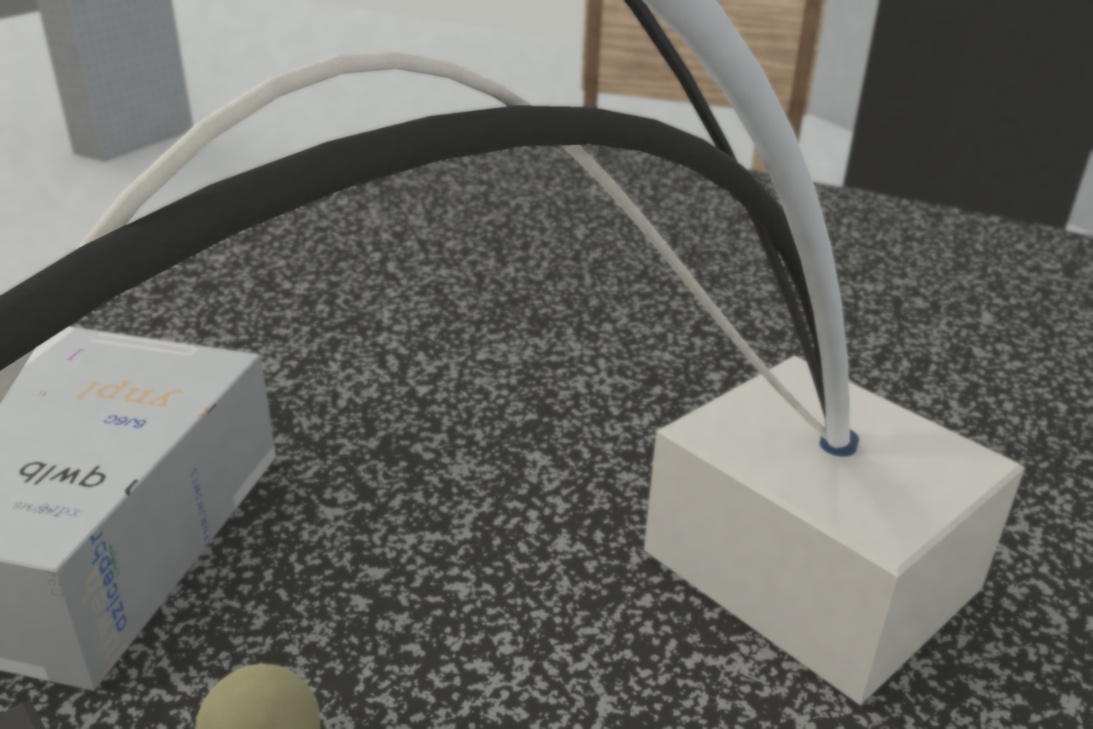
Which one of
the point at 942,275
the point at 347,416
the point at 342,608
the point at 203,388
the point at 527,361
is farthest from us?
the point at 942,275

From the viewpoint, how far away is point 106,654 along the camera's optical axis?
38.6 cm

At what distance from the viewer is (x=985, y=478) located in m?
0.395

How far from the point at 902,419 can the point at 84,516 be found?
0.343m

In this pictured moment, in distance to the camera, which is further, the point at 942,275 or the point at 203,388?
the point at 942,275

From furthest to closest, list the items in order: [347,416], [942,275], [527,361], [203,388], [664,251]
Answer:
[942,275], [527,361], [347,416], [203,388], [664,251]

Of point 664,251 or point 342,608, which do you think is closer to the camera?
point 664,251

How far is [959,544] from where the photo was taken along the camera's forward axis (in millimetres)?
385

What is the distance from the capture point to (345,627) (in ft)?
1.357

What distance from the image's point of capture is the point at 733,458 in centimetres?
40.2

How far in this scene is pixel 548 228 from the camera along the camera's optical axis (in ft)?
2.565

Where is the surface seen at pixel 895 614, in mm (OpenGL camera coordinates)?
(131, -94, -365)

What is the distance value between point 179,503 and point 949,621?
1.124 feet

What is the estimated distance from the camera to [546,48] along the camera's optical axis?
15.226 feet

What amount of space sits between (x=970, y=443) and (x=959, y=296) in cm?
31.4

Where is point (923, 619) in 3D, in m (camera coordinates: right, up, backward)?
(0.154, -0.104, -0.395)

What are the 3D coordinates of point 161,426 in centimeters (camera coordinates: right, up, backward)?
(-16.9, -2.7, -42.5)

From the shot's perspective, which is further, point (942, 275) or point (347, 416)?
point (942, 275)

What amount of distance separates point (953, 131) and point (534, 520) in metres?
2.024

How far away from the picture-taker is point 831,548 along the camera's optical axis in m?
0.367

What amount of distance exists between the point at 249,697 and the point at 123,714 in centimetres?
7.8

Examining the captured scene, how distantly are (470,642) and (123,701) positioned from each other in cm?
13.7

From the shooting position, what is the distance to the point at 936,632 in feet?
1.379
